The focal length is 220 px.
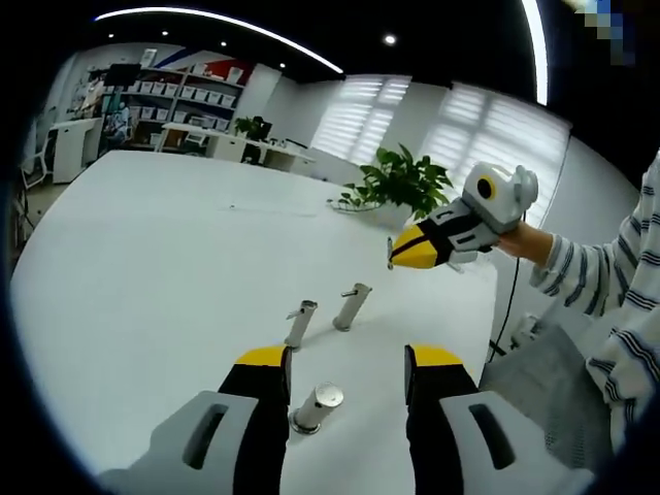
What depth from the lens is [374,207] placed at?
88.5 cm

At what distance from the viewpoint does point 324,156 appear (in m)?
3.686

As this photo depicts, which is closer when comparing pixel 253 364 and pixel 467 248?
pixel 253 364

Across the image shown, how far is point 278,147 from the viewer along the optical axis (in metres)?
3.053

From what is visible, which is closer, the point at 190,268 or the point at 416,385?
the point at 416,385

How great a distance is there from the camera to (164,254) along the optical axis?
0.744 ft

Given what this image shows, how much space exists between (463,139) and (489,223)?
2.613 m

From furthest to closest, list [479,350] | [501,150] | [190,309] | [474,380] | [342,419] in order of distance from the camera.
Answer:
1. [501,150]
2. [479,350]
3. [474,380]
4. [190,309]
5. [342,419]

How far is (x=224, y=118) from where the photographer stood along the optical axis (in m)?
3.539

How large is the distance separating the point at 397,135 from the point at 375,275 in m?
2.888

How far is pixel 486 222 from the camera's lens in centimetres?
22.0

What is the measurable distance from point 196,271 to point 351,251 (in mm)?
350

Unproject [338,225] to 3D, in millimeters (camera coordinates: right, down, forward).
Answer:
(-19, -82, 658)

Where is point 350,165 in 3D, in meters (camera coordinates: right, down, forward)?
(0.082, -1.386, 3.297)

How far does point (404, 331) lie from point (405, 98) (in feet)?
11.100

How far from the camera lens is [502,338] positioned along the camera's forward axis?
1.784 m

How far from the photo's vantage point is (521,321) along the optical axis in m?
1.351

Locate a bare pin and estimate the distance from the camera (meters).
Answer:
[317, 405], 0.114 meters
